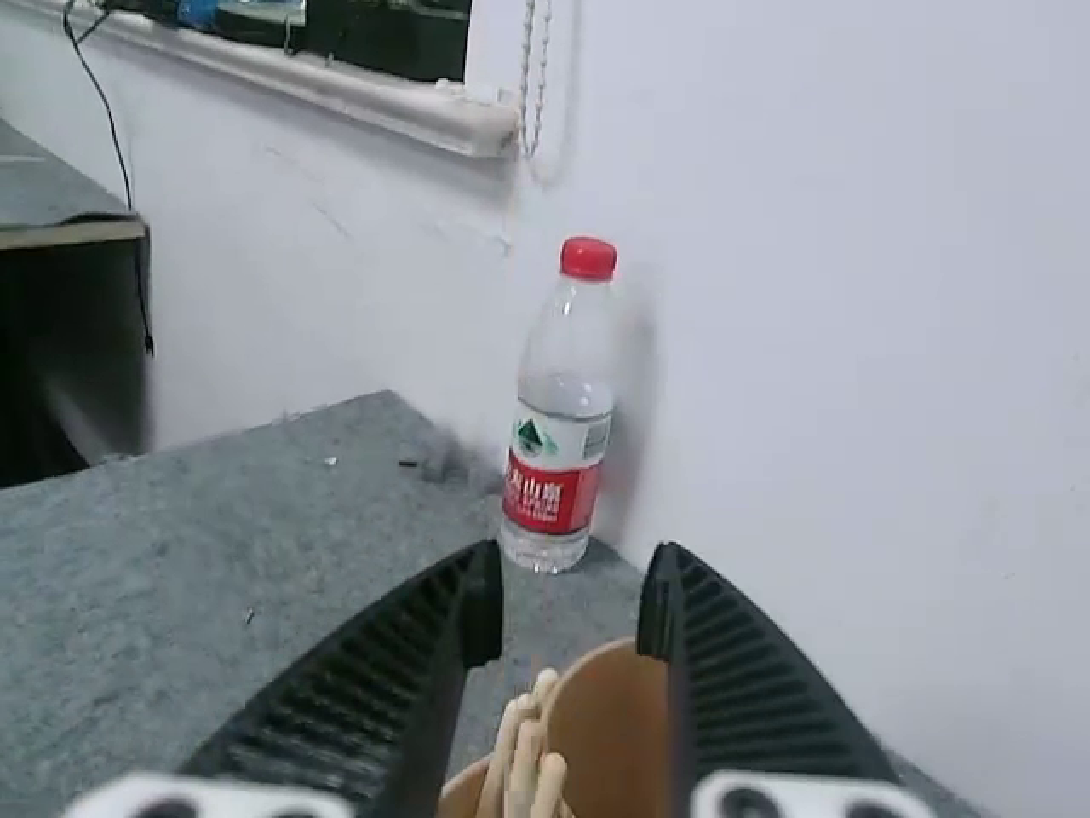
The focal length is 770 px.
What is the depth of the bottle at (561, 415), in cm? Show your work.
True size ≈ 22.0 cm
Edge pixels: (541, 572), (586, 237)
Apparent size = √((586 - 541)² + (572 - 237)²) = 338 px
Distance = focal length · true size / apparent size = 770 · 22.0 / 338 = 50.1 cm
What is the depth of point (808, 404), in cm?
41.9
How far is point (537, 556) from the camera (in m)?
0.511
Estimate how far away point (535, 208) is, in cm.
52.6
